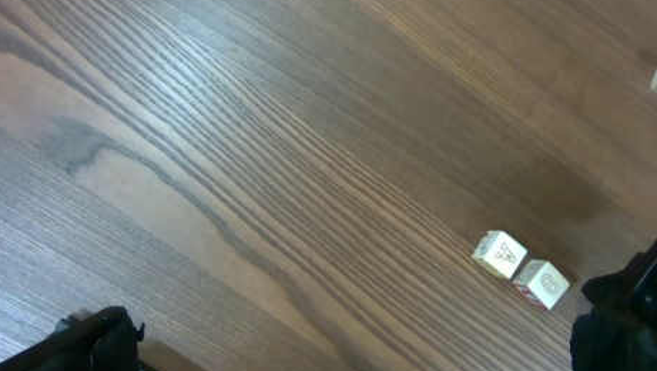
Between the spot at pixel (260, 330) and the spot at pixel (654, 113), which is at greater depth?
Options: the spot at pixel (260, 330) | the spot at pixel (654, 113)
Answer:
the spot at pixel (654, 113)
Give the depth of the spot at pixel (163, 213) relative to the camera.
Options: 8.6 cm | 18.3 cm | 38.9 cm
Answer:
38.9 cm
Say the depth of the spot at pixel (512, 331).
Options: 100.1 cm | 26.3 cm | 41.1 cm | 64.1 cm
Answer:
41.1 cm
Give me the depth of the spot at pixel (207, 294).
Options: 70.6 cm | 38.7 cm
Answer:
38.7 cm
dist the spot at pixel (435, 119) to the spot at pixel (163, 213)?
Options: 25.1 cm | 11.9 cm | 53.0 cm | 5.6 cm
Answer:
25.1 cm
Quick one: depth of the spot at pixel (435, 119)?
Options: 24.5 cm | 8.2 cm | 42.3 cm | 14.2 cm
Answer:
42.3 cm
